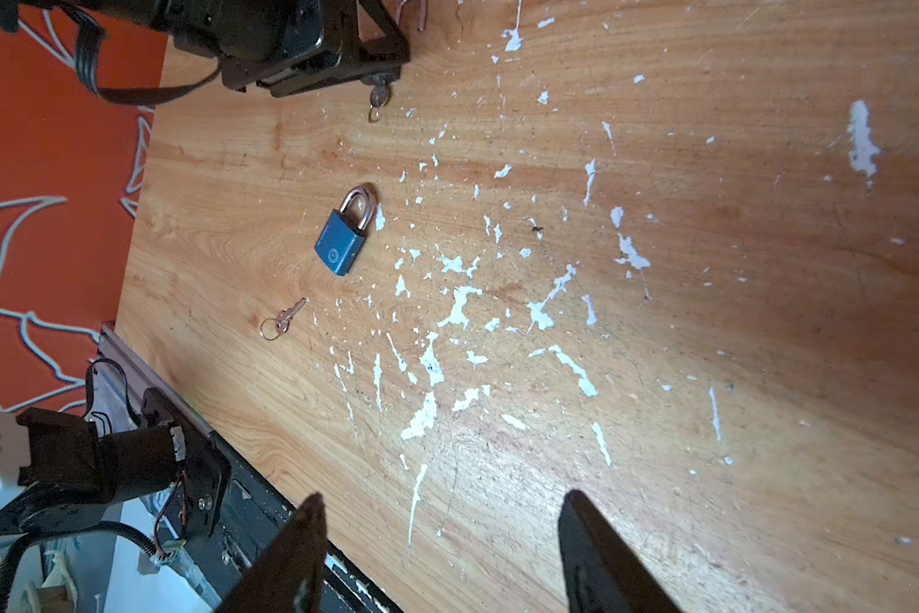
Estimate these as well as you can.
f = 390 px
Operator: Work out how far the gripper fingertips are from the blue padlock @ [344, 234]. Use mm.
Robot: 233 mm
